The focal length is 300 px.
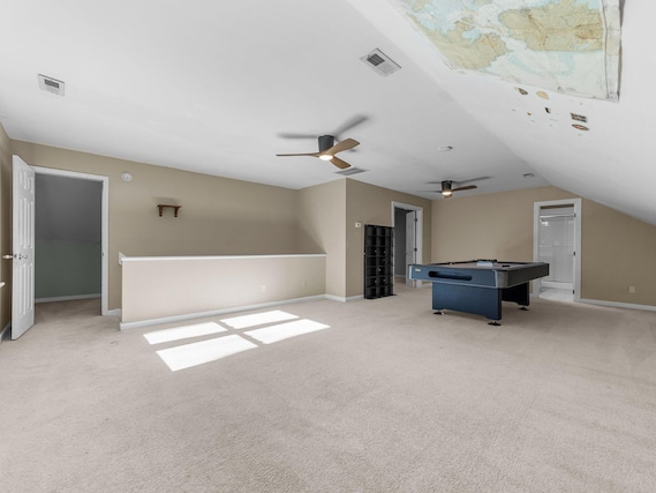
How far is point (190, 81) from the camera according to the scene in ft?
8.23

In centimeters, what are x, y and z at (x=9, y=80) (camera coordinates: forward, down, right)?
(254, -141, -270)

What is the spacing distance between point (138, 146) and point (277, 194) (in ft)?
9.63

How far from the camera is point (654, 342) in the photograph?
3.33 m

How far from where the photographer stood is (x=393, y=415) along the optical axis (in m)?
1.89

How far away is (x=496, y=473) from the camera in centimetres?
140

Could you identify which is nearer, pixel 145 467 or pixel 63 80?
pixel 145 467

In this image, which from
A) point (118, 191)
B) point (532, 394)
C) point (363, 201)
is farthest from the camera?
point (363, 201)

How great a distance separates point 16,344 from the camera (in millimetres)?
3244

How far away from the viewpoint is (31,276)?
12.9ft

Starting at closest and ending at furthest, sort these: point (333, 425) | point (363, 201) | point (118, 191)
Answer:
point (333, 425) < point (118, 191) < point (363, 201)

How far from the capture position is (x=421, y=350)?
10.1 feet

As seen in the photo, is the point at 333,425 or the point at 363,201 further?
the point at 363,201

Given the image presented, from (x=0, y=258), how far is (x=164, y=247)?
6.69ft

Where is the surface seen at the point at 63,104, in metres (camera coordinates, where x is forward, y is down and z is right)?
(2.97, -1.41, -2.62)

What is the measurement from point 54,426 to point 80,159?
4.10 metres

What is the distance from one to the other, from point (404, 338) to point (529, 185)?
16.1ft

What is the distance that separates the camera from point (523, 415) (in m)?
1.89

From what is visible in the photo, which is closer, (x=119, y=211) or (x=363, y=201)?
(x=119, y=211)

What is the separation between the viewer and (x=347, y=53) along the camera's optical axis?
6.86ft

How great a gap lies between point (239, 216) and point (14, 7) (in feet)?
14.3

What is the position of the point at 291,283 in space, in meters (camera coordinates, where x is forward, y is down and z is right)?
(5.69, 0.71, -0.70)

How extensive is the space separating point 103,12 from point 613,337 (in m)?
5.61
